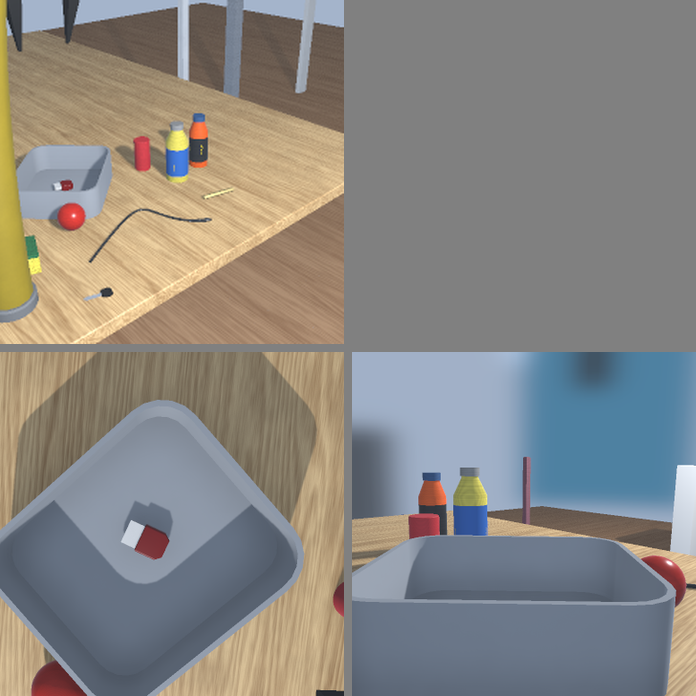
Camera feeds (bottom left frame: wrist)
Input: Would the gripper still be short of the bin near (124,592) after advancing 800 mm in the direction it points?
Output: No
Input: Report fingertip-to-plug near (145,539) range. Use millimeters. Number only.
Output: 314
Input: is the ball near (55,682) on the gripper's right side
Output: No
